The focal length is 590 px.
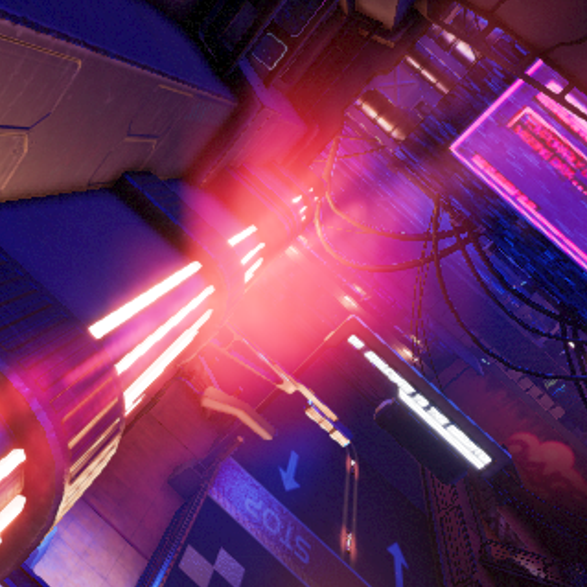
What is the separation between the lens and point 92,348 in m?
1.62

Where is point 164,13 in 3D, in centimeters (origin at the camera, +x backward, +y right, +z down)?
(-338, -77, -162)

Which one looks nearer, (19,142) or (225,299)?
(19,142)

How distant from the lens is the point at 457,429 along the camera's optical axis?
51.4 ft

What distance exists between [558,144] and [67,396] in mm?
14597

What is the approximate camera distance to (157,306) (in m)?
2.38

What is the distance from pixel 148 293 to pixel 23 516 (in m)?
1.12

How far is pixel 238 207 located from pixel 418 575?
23787 millimetres

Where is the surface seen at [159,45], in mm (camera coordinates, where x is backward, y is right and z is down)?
(-2777, -657, -1189)

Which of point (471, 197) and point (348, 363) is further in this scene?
point (348, 363)

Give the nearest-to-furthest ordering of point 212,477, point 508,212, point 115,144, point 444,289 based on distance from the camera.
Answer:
point 115,144 < point 508,212 < point 444,289 < point 212,477

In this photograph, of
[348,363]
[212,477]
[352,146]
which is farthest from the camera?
[348,363]

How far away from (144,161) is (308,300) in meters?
37.1

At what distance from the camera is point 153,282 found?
2.51 m

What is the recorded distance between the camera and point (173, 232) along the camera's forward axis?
10.1 feet

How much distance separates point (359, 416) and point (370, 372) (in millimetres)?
7079

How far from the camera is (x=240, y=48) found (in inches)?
151

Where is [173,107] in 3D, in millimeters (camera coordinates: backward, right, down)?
(-2969, -626, -949)

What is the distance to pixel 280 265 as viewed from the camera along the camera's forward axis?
4019 cm

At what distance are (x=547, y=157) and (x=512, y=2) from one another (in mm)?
7562

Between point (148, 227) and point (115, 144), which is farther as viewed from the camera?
point (148, 227)

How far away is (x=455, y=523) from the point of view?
31.3 metres

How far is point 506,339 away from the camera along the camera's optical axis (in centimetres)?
4298
